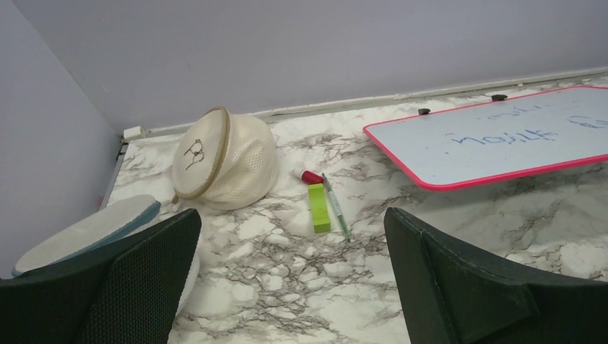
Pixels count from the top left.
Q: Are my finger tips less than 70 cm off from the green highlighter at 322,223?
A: yes
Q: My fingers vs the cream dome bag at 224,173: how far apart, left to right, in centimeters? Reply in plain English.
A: For the cream dome bag: 11.0 cm to the left.
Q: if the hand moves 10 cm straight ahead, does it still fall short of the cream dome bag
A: yes
